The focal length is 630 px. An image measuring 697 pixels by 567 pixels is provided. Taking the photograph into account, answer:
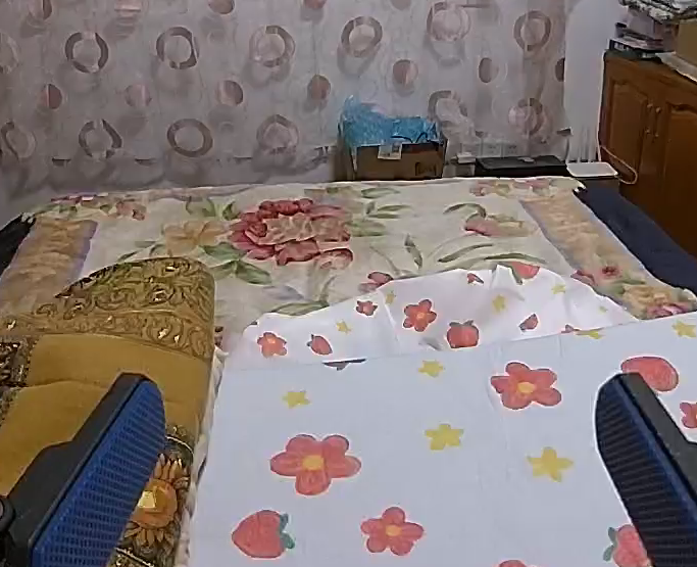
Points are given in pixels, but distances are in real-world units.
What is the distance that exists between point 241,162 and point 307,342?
1.411 m

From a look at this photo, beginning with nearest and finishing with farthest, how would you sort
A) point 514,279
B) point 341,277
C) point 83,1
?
1. point 514,279
2. point 341,277
3. point 83,1

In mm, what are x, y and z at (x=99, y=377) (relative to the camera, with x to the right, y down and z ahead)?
(-147, 58, 351)

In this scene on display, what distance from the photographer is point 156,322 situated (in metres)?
0.403

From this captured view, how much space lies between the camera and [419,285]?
0.967m

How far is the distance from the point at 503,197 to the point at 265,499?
3.950ft

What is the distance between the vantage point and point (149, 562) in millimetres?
274

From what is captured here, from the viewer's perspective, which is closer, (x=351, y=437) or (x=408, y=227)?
(x=351, y=437)

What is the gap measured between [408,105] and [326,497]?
1881 millimetres

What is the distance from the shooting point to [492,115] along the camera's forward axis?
6.898 feet

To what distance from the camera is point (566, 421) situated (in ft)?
1.314

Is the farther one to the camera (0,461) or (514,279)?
(514,279)

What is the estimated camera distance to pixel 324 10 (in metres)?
1.900

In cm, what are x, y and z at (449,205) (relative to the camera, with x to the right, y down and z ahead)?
(22.6, -17.2, 139.6)

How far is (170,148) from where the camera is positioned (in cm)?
204.0

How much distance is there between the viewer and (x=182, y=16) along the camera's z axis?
6.034 feet

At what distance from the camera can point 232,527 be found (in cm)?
33.3

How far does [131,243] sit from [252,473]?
942 mm

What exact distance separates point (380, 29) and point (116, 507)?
6.732 ft

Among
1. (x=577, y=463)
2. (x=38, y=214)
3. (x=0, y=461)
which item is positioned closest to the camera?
(x=0, y=461)

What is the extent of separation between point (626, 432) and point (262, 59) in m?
2.021

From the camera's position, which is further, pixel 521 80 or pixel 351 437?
pixel 521 80

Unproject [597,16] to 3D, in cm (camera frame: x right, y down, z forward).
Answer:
(89.3, -94.3, 199.6)
